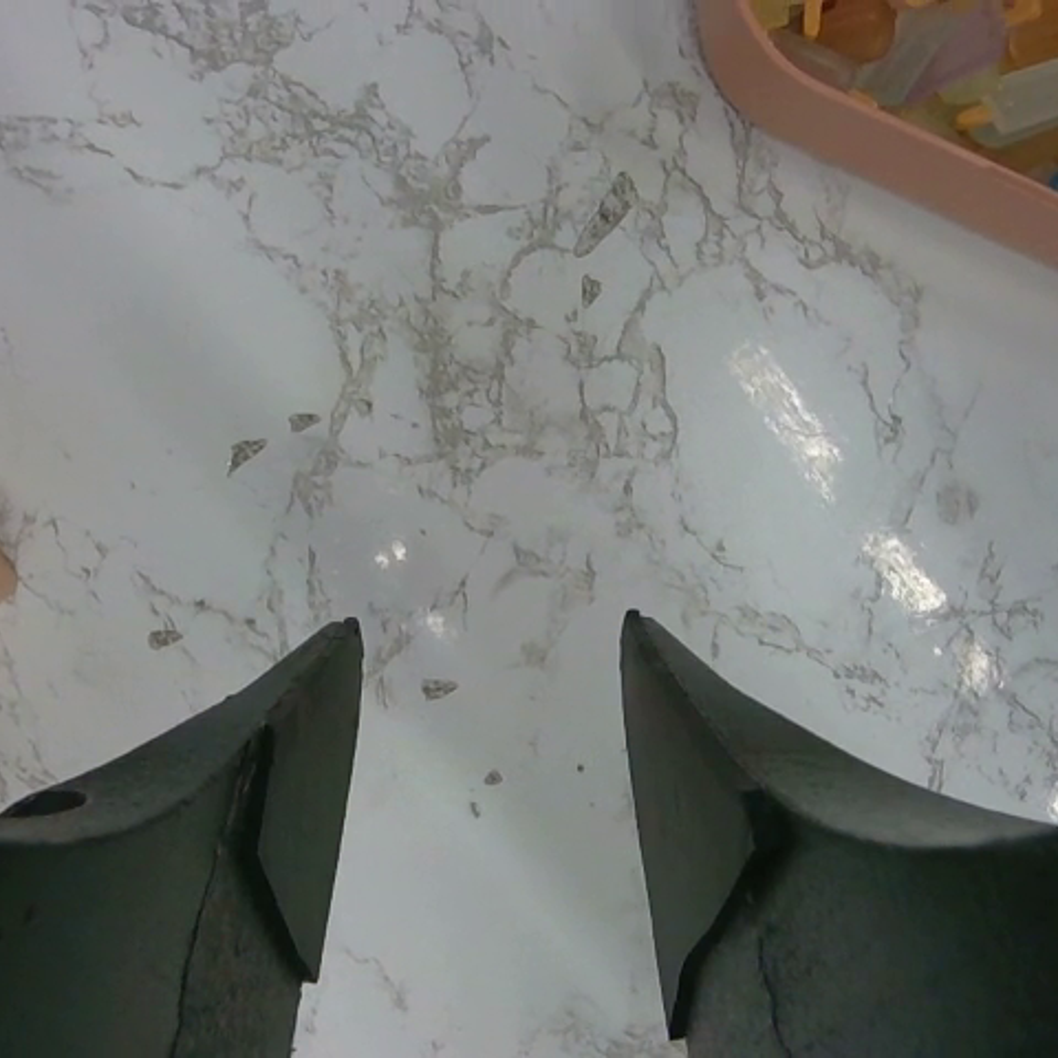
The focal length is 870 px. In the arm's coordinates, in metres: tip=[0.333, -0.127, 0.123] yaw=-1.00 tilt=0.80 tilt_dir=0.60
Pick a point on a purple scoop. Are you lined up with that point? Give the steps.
Purple scoop: at (973, 49)
Where the gripper would land if it went straight down: (505, 562)
Offset right in the picture ~ 0.121 m
Offset up in the picture ~ 0.135 m
Picture right, in the arm's axes = (cos(yaw), sin(yaw)) = (cos(-1.00), sin(-1.00)) = (0.540, -0.841)
Picture up, in the arm's axes = (-sin(yaw), cos(yaw)) = (0.841, 0.540)
Move = offset right * picture right + offset up * picture up = 0.121 * (0.540, -0.841) + 0.135 * (0.841, 0.540) = (0.179, -0.029) m
Goal = tip + move = (0.333, -0.127) + (0.179, -0.029) = (0.512, -0.156) m
Length of the move = sqrt(0.179**2 + (-0.029)**2) = 0.181 m
Lined up (within 0.02 m)? 0.181 >= 0.02, so no
